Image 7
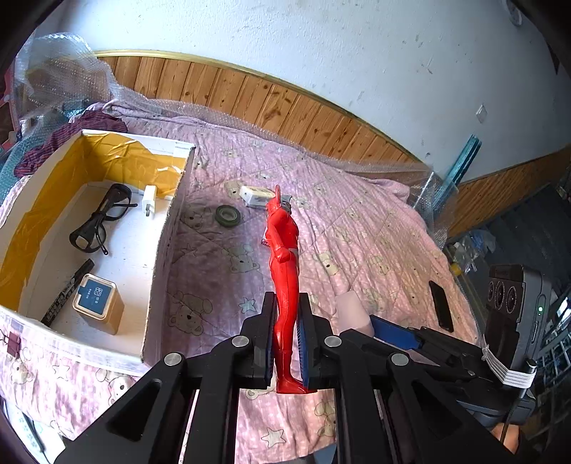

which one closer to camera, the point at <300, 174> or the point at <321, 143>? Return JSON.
{"estimate": "point at <300, 174>"}

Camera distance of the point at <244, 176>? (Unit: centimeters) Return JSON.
{"estimate_cm": 51.7}

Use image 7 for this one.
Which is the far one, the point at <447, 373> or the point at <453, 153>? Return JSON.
{"estimate": "point at <453, 153>"}

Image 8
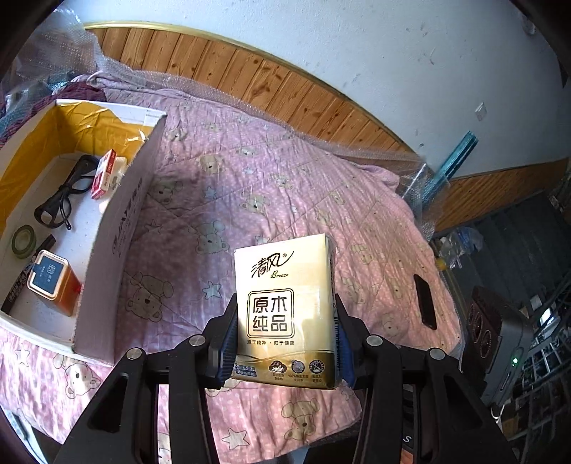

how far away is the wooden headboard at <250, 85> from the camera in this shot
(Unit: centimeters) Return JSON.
{"estimate_cm": 56.4}

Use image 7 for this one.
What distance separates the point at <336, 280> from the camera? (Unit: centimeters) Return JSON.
{"estimate_cm": 41.3}

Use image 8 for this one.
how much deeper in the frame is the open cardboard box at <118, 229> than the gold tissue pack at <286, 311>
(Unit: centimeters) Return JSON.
{"estimate_cm": 6.6}

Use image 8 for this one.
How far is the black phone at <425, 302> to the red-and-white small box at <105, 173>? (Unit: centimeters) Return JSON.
{"estimate_cm": 77.7}

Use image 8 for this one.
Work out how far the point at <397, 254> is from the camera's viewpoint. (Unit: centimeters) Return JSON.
{"estimate_cm": 59.6}

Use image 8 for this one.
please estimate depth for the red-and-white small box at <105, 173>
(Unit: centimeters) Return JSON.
{"estimate_cm": 22.2}

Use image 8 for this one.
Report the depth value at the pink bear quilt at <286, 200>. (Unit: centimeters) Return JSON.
{"estimate_cm": 45.9}

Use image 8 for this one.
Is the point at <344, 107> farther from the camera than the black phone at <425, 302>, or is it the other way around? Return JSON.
{"estimate": "point at <344, 107>"}

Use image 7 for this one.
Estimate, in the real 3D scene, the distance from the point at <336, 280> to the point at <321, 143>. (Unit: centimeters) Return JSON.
{"estimate_cm": 58.0}

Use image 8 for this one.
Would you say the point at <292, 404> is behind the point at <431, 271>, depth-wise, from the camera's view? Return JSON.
{"estimate": false}

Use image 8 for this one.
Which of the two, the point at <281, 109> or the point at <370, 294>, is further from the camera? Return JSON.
{"estimate": "point at <281, 109>"}

